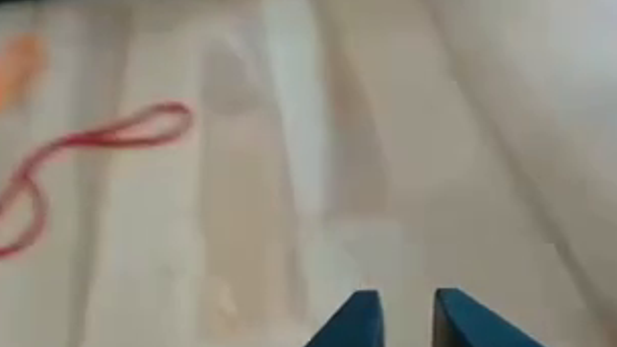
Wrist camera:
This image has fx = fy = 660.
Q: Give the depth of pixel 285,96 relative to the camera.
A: 357 mm.
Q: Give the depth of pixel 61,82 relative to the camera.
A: 399 mm.
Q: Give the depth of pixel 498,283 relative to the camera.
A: 244 mm.
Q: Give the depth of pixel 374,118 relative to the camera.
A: 331 mm.
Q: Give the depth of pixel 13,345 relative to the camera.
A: 254 mm.
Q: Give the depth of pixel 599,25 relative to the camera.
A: 369 mm.
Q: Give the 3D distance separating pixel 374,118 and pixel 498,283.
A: 117 mm.
